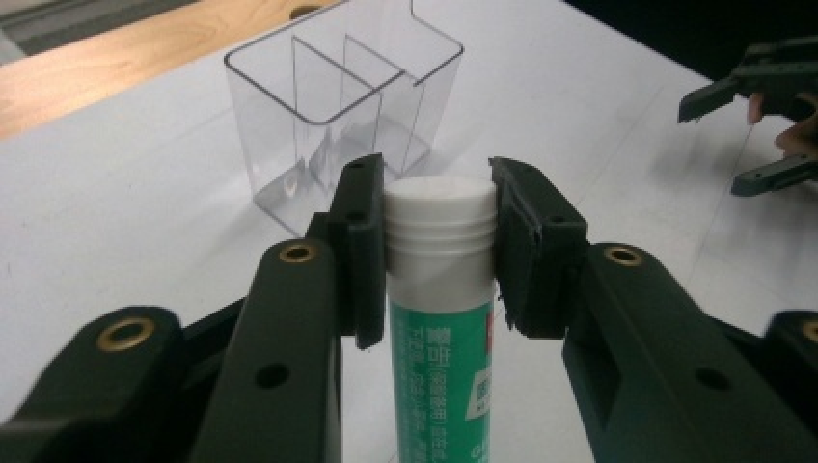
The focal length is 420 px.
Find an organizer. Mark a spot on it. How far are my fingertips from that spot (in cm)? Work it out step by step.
Where the fingertips would meet: at (427, 213), depth ≈ 10.8 cm
Organizer: at (342, 80), depth ≈ 25.6 cm
Forward = object depth - fingertip depth = 25.6 - 10.8 = 14.8 cm
Right of the fingertips ≈ -4.6 cm
Down from the fingertips ≈ -8.8 cm
Distance = √(forward² + right² + down²) = √(14.8² + (-4.6)² + (-8.8)²) = 17.8 cm
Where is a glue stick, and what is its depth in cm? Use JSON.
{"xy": [438, 207], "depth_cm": 9.8}
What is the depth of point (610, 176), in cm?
34.2
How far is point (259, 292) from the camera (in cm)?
6.8
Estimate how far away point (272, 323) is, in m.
0.06
